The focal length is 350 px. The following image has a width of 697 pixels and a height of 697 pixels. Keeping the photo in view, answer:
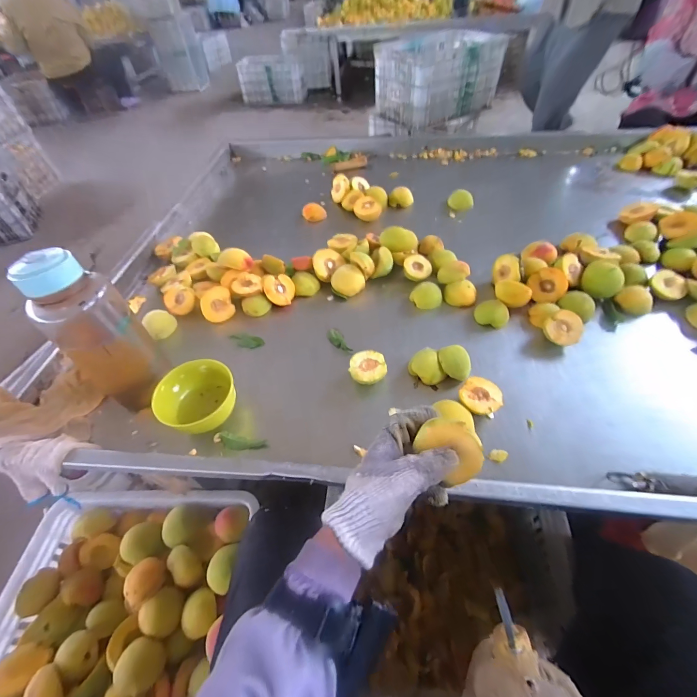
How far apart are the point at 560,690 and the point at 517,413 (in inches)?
12.80

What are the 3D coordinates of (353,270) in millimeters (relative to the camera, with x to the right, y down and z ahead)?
(10, -152, 669)

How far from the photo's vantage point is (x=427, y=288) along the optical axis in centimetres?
65.7

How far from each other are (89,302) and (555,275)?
2.330 ft

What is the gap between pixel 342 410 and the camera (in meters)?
0.556

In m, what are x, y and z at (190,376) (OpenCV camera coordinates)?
(-0.245, 0.043, 0.536)

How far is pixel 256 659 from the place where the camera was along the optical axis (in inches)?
9.49

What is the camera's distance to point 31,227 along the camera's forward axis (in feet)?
5.393

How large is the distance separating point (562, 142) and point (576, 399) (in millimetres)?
913

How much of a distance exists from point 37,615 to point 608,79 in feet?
6.920

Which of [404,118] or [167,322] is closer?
[167,322]

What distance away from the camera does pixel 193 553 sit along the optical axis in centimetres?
54.4

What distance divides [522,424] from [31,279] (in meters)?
0.646

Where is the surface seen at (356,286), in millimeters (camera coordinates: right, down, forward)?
(16, -122, 683)

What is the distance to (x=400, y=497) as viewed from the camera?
0.970 feet

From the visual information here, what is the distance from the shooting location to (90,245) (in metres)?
1.533

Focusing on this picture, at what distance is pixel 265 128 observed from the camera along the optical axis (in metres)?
2.341

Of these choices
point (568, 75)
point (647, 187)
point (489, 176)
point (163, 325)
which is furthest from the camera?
point (568, 75)

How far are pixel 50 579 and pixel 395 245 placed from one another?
82.3 cm

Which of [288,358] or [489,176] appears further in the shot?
[489,176]

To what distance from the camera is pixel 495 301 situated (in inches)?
24.52

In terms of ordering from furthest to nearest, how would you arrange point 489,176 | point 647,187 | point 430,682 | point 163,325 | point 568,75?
point 568,75
point 489,176
point 647,187
point 163,325
point 430,682
